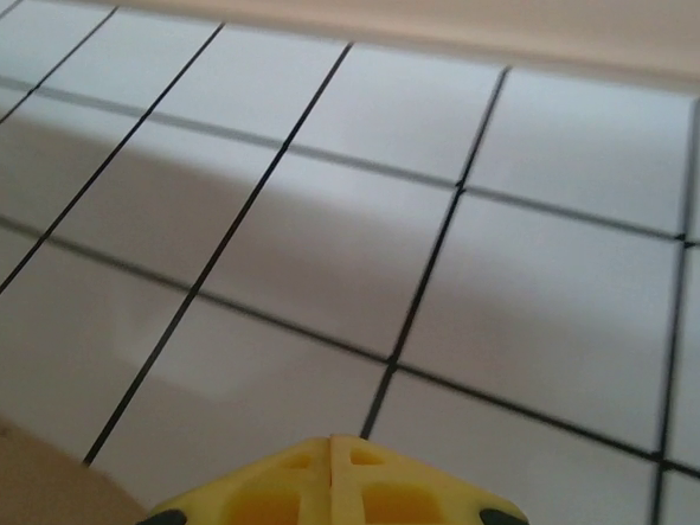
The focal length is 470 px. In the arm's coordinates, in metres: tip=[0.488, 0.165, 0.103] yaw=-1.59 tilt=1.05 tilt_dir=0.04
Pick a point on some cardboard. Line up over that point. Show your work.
Cardboard: pixel (25, 506)
Spot straight below the gripper: (355, 520)
Gap right in the picture ≈ -0.127 m
Gap up in the picture ≈ 0.008 m
Picture right, in the arm's axes = (cos(yaw), sin(yaw)) = (cos(-1.59), sin(-1.59)) = (-0.019, -1.000)
Picture up, in the arm's axes = (-sin(yaw), cos(yaw)) = (1.000, -0.019)
Move = gap right × picture right + gap up × picture up = -0.127 × (-0.019, -1.000) + 0.008 × (1.000, -0.019) = (0.010, 0.127) m
Goal = tip + move = (0.488, 0.165) + (0.010, 0.127) = (0.498, 0.292) m
Length of the move = √(0.010² + 0.127²) = 0.127 m
Lined up to begin with (within 0.02 m)? 0.127 ≥ 0.02, so no
